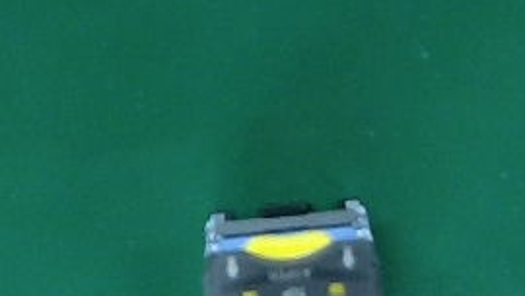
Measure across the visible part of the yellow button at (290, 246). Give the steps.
Physical size ≈ 1.6 cm
Edges: (245, 250), (331, 243)
Size in pixels = √((331 - 245)² + (250 - 243)²) = 86 px
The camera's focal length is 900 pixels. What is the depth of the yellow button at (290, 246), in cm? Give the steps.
Depth = focal length · physical size / size in pixels = 900 · 1.6 / 86 = 16.7 cm
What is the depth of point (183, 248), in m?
0.175
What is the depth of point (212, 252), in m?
0.167
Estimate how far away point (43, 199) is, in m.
0.173
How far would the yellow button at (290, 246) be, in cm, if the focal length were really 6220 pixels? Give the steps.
Depth = focal length · physical size / size in pixels = 6220 · 1.6 / 86 = 115.7 cm
